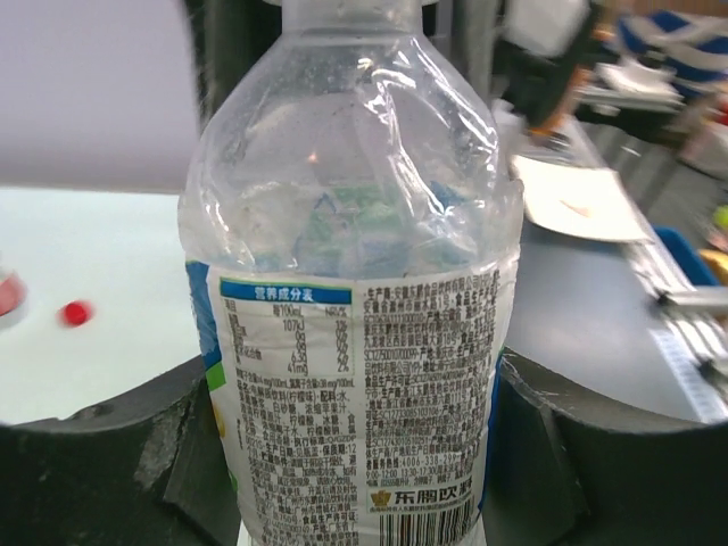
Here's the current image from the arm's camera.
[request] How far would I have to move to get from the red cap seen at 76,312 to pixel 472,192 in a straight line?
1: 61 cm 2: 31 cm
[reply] 1
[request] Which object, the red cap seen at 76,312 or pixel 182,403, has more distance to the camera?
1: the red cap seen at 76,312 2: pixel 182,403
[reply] 1
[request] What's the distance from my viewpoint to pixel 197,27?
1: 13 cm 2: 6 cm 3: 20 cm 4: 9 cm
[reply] 1
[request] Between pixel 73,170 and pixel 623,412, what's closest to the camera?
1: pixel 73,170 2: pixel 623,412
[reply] 2
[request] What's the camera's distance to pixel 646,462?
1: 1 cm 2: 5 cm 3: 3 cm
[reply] 2
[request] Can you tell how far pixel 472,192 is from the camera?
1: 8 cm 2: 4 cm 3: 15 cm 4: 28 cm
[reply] 1
